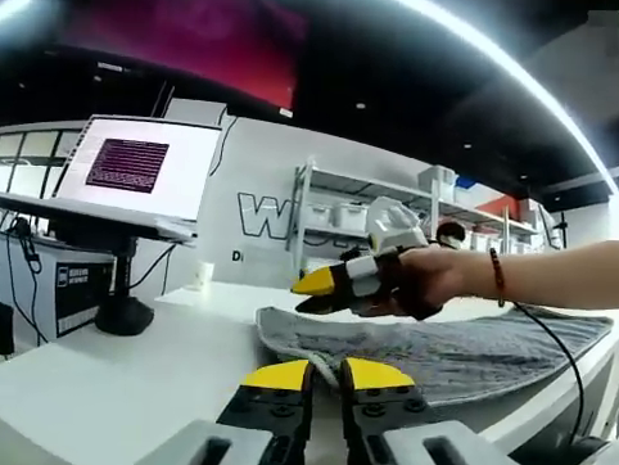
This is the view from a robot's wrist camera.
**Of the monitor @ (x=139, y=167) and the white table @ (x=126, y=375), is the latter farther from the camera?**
No.

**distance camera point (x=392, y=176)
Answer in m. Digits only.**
3.5

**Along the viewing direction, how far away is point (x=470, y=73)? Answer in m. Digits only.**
2.2

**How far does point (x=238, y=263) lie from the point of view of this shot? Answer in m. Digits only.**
2.8

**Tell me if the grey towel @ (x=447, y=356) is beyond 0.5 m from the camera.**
No.

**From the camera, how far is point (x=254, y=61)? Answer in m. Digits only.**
0.5

